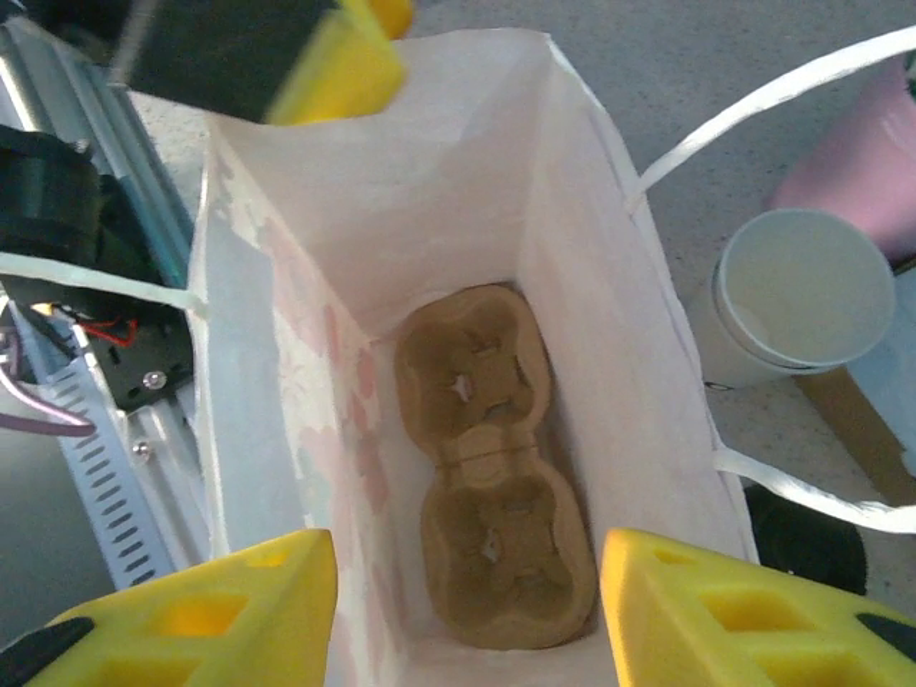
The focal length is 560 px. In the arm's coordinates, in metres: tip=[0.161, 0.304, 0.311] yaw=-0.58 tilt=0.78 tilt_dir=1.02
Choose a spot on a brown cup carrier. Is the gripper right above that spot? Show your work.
Brown cup carrier: at (494, 537)
Where the gripper would land: (478, 538)
Error right in the picture ~ 0.010 m
Error up in the picture ~ 0.001 m
Picture right, in the arm's axes = (cos(yaw), sin(yaw)) = (cos(-0.58), sin(-0.58)) = (0.836, -0.548)
Picture up, in the arm's axes = (-sin(yaw), cos(yaw)) = (0.548, 0.836)
Move = error right * picture right + error up * picture up = 0.010 * (0.836, -0.548) + 0.001 * (0.548, 0.836) = (0.009, -0.005) m
New position = tip + move = (0.161, 0.304) + (0.009, -0.005) = (0.170, 0.299) m
Length of the move = sqrt(0.009**2 + (-0.005)**2) = 0.010 m
Lined up (within 0.02 m)? 0.010 < 0.02, so yes
